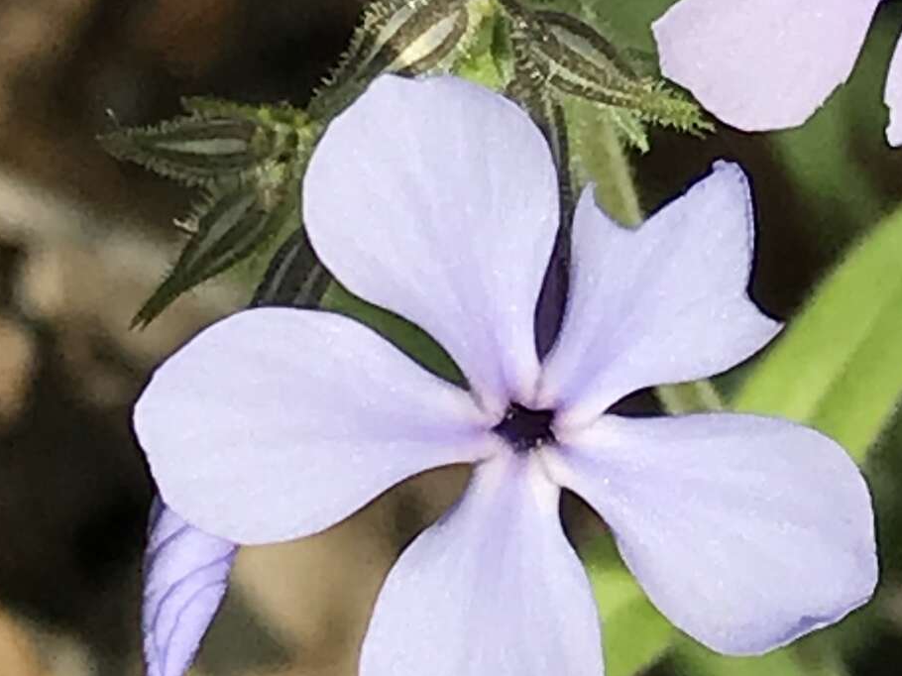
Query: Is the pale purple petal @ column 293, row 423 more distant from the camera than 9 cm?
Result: yes
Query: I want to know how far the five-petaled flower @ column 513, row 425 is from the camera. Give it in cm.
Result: Close to 14.0 cm.
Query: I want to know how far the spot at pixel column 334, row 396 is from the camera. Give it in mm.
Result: It's 136 mm away.
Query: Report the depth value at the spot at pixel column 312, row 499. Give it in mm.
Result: About 136 mm.
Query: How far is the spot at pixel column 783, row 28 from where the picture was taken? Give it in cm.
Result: Its depth is about 13.6 cm.
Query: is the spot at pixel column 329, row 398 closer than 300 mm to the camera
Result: yes
